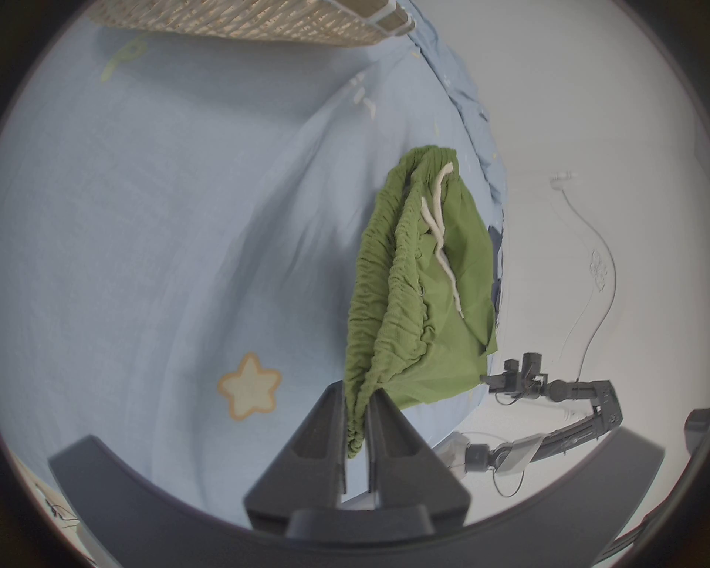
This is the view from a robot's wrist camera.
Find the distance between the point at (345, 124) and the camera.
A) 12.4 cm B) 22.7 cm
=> A
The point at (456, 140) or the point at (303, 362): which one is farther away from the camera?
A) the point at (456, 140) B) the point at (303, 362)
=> A
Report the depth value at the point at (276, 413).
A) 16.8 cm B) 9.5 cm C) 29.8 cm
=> B
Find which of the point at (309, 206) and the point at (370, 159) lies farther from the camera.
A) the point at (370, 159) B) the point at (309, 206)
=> A
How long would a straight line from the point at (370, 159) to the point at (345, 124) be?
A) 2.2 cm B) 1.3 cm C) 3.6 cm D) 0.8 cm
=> C
